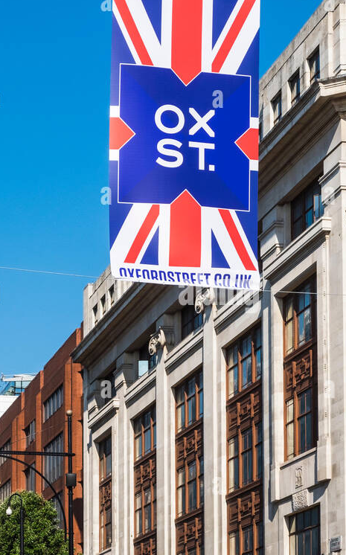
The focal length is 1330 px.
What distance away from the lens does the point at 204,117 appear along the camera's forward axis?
22881 mm

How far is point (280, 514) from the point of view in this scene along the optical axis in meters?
51.7

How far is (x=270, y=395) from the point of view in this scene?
175ft

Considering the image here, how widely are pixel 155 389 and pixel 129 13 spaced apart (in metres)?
49.1

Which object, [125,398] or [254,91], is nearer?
[254,91]

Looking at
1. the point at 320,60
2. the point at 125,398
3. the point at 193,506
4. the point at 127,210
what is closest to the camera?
the point at 127,210

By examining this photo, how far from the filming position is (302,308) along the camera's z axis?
170 ft

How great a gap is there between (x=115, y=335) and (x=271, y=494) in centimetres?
2867

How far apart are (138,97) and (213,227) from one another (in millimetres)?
2585

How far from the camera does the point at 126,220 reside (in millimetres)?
22389

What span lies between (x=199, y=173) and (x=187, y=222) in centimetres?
87

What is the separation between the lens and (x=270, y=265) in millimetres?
54547

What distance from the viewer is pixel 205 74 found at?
2321cm

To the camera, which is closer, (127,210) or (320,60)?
(127,210)

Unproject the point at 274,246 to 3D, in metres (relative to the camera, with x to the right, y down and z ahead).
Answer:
(4.16, -1.26, 54.41)

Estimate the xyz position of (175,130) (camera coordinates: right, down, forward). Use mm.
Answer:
(53, -2489, 22716)

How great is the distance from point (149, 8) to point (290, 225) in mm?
32149

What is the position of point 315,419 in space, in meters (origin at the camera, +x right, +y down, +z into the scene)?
(5.29, 5.28, 49.34)

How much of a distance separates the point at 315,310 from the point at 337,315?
9.06 feet

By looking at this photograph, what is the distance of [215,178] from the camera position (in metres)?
22.7

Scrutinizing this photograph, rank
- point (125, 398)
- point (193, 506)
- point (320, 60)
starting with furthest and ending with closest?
point (125, 398), point (193, 506), point (320, 60)

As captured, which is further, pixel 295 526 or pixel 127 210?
pixel 295 526

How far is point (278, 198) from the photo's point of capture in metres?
54.5
